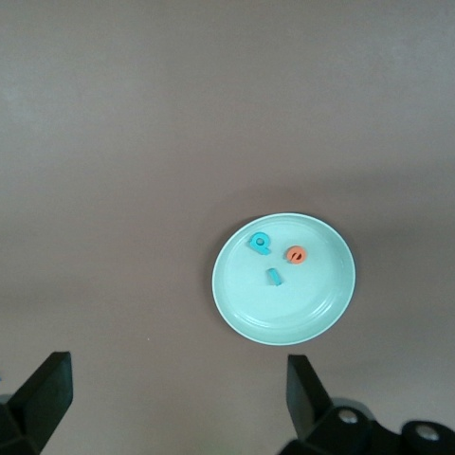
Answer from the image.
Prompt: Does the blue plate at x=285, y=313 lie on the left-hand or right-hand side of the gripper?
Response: Right.

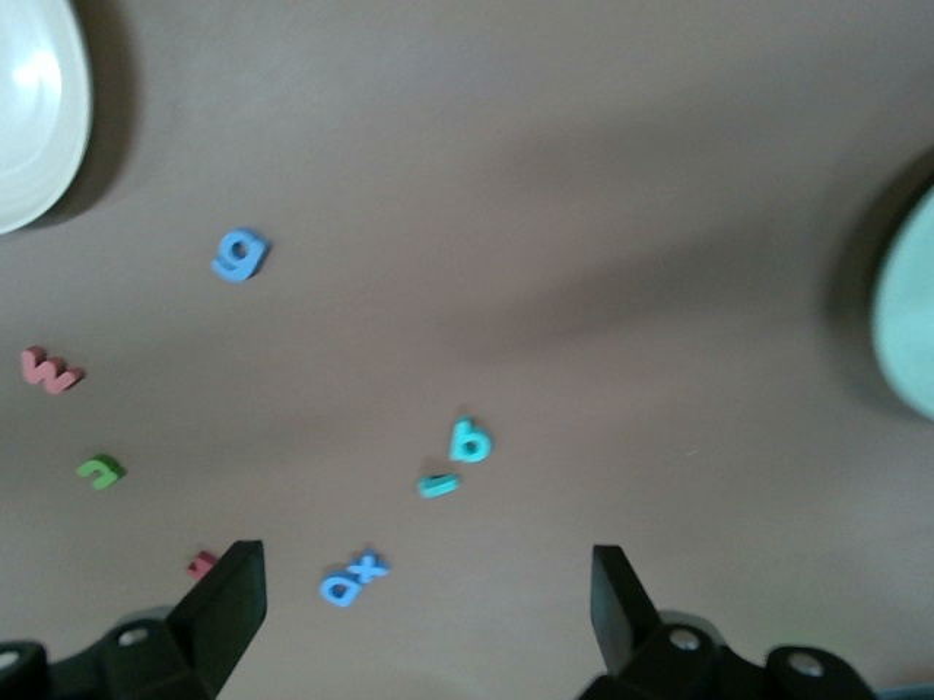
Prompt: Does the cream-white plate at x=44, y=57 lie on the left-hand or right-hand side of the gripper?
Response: Left.

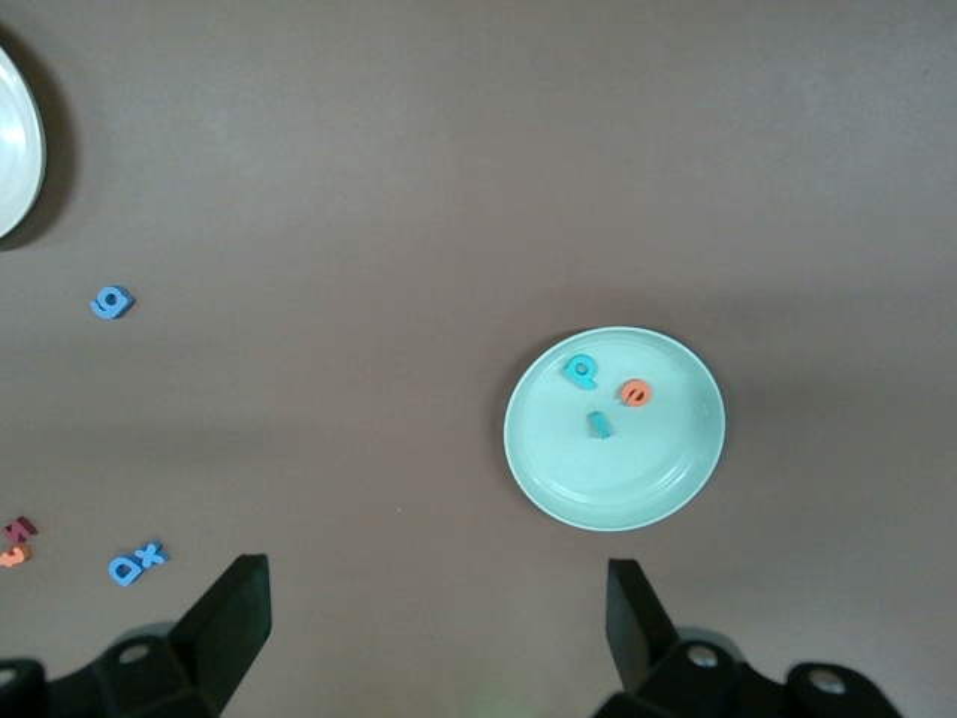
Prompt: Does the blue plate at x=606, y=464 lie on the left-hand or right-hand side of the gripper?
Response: Right.

